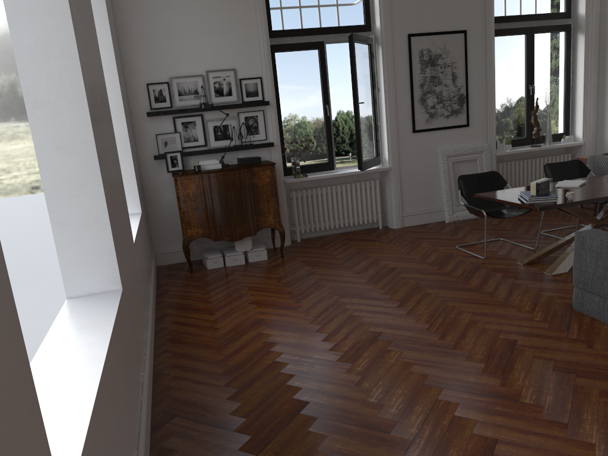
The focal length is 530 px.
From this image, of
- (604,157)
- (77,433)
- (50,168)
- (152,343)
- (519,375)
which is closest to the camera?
(77,433)

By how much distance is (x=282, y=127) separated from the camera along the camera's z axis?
23.8 feet

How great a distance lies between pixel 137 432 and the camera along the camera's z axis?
268 cm

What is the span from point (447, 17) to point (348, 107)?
3.52 metres

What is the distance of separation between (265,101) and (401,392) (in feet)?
14.7

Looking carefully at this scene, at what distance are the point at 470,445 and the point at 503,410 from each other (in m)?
0.40

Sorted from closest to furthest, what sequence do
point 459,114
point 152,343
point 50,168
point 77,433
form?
point 77,433 → point 50,168 → point 152,343 → point 459,114

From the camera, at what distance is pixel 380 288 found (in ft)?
17.1

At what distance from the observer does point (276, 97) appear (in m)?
7.12

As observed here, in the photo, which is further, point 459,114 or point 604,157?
point 459,114

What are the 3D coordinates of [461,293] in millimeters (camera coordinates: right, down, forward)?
(1458, 495, 4867)

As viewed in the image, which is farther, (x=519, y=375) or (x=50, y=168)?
(x=519, y=375)

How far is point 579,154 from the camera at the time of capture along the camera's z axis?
27.2 feet

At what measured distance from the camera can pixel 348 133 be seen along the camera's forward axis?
10679mm

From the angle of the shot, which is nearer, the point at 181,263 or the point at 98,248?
the point at 98,248

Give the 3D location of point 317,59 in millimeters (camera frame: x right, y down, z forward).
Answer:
(191, -2455, 7188)

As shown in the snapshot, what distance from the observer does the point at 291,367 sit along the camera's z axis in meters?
3.76

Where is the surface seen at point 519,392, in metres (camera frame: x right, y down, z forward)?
(1.29, 0.92, 3.15)

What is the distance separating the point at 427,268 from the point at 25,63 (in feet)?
14.0

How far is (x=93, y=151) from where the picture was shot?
9.21ft

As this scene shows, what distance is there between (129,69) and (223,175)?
5.74 ft

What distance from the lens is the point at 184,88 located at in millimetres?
6527

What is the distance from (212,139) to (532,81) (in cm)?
499
